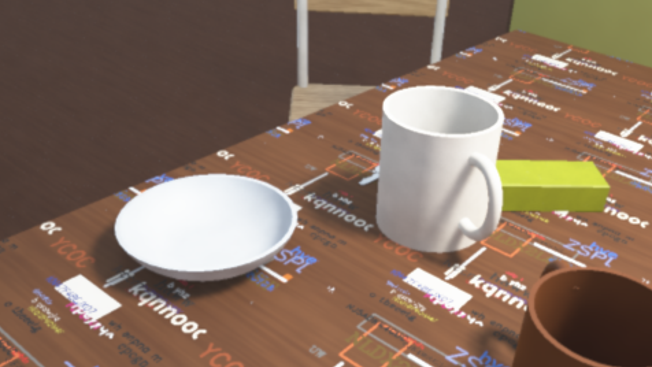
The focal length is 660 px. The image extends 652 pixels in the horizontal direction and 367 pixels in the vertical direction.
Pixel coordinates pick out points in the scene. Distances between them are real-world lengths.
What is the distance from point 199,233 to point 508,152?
319 millimetres

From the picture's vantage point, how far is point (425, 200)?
1.596ft

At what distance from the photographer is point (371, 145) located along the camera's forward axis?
66.2 cm

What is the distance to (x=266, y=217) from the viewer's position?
1.726 ft

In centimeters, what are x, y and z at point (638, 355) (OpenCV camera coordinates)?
(17.6, 9.6, 35.0)

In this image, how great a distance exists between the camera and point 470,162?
1.531ft

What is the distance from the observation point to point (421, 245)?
507 mm

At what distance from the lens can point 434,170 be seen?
0.472m

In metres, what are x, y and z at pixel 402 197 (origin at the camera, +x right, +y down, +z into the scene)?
(0.058, 0.011, 0.496)

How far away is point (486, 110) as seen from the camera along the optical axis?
51.6 centimetres

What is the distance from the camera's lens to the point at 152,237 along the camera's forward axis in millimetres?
507

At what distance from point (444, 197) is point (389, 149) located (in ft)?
0.176

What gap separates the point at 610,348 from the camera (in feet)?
1.202

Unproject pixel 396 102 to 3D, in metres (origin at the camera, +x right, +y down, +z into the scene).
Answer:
(0.056, -0.063, 0.523)
